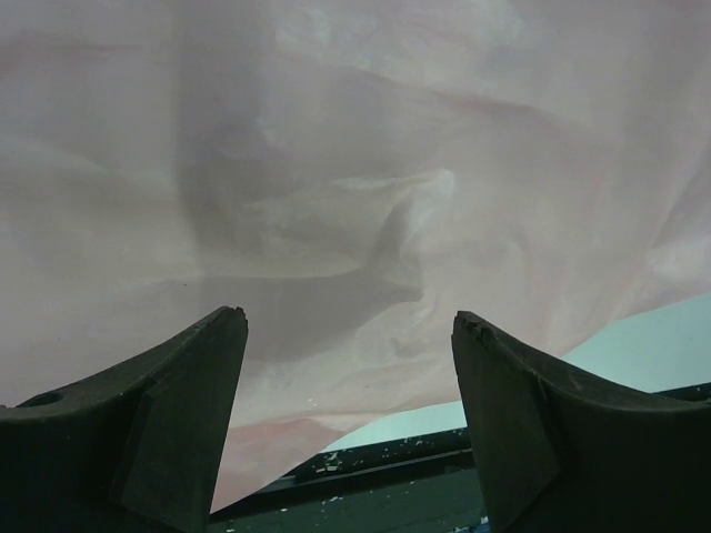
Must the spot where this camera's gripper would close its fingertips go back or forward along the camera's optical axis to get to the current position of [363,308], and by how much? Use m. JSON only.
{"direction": "forward", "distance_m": 0.037}

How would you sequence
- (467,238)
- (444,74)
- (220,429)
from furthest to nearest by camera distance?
(467,238)
(444,74)
(220,429)

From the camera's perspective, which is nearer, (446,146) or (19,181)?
(19,181)

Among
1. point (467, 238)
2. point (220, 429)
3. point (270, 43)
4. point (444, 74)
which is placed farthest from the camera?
point (467, 238)

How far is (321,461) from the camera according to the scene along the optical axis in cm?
24.4

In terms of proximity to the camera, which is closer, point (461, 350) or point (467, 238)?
point (461, 350)

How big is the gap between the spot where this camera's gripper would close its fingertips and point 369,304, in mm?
38

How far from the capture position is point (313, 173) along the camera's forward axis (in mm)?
163

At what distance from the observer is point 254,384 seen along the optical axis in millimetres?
190

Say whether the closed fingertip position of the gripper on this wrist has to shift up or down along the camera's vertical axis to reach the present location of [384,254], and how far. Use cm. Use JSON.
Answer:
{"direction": "up", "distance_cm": 2.4}

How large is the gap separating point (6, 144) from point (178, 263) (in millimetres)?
62

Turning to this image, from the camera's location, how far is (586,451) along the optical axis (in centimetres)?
6.6

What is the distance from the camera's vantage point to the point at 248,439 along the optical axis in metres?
0.206

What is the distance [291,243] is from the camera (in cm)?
17.0

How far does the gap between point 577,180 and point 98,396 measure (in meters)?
0.210

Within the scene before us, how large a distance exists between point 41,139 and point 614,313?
27.7cm

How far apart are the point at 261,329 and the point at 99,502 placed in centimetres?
11.0

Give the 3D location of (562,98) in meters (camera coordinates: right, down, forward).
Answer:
(0.090, -0.075, 0.190)

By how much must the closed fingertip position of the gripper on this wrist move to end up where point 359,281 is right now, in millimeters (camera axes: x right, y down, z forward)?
(5, -13, 33)

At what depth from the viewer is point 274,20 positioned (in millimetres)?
145

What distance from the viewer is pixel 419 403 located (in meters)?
0.241

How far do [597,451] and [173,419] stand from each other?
7.9 cm

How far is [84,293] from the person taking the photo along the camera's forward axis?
0.157m

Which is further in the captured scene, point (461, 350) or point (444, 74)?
point (444, 74)

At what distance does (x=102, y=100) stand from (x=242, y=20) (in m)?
0.051

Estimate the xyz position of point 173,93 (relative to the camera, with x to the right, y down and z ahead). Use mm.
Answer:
(-60, -57, 141)

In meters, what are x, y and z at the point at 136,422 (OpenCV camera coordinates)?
(-0.039, 0.027, 0.076)
